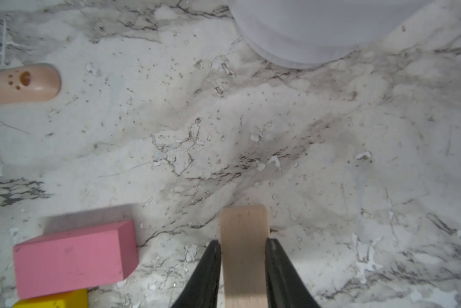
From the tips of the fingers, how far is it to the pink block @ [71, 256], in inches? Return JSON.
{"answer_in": 3.8}

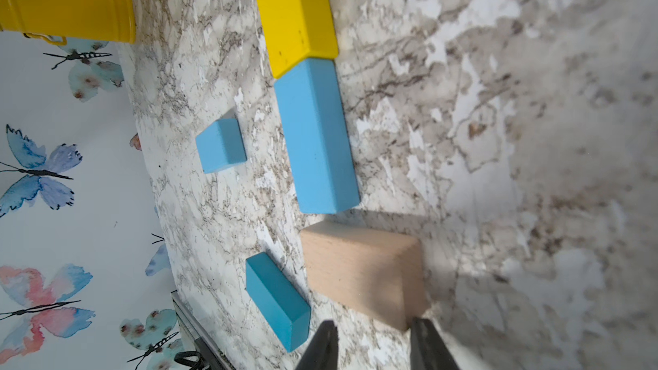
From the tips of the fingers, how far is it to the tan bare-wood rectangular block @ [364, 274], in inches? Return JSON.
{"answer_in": 0.8}

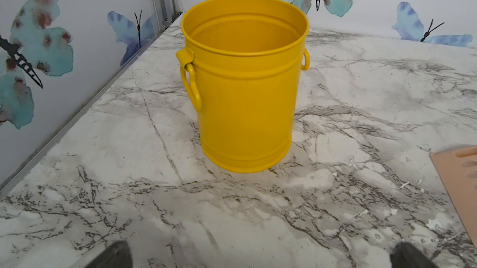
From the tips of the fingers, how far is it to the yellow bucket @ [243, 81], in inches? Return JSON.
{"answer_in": 4.2}

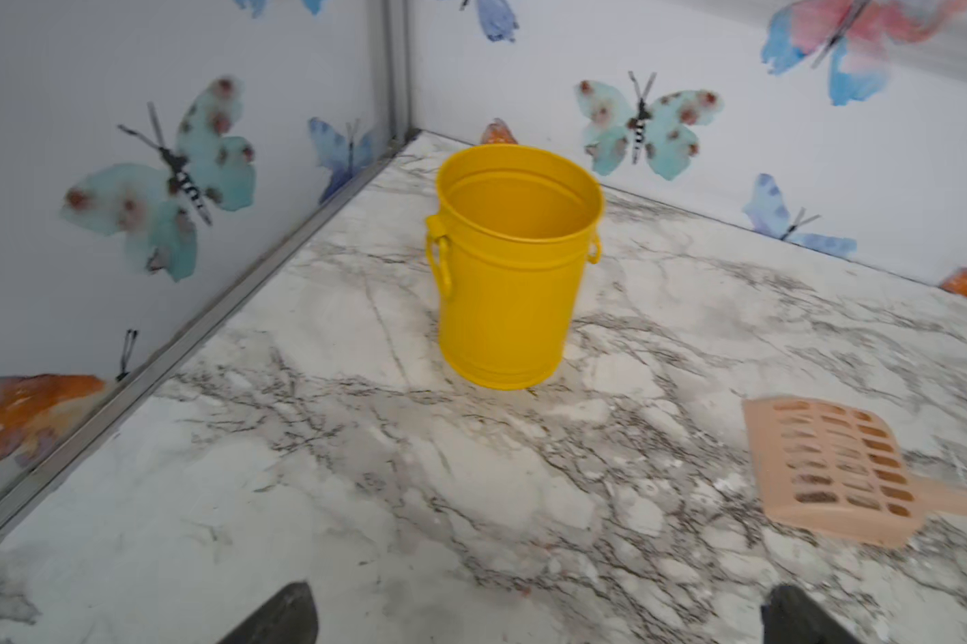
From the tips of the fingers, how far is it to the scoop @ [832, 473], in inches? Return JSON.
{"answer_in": 10.1}

